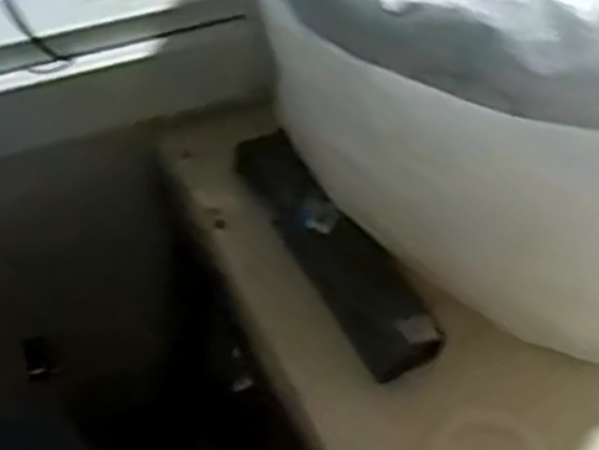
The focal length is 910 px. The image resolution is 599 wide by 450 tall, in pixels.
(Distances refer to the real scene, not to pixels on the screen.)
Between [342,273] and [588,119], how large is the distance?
30.8 centimetres

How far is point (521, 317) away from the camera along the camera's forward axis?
0.561 metres

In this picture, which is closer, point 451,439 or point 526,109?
point 526,109

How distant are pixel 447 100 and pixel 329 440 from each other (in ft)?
0.849

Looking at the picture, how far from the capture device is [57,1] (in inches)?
24.06

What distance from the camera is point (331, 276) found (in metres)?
0.634

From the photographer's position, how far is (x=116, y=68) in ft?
2.062

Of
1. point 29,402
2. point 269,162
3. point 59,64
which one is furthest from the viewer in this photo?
point 29,402

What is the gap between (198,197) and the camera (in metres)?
0.661

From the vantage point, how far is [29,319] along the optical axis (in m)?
0.818

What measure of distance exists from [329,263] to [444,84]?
29.0 centimetres

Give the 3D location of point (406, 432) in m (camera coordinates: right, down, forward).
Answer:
(0.068, 0.131, 0.582)

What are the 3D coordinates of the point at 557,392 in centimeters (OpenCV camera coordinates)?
(17.0, 11.1, 61.3)

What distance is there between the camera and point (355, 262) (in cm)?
62.7

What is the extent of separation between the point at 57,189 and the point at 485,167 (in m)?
0.387

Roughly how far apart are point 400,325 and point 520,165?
21.8cm

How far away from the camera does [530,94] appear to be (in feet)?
1.123

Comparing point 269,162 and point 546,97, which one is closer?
point 546,97

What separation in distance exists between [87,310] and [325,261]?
29.8 cm

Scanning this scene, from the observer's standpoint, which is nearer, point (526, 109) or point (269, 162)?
point (526, 109)

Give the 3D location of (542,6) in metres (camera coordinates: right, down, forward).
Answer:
(0.084, -0.075, 0.322)

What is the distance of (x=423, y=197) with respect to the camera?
1.592ft

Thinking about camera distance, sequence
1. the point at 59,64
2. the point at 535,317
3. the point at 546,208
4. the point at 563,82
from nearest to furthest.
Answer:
the point at 563,82 < the point at 546,208 < the point at 535,317 < the point at 59,64
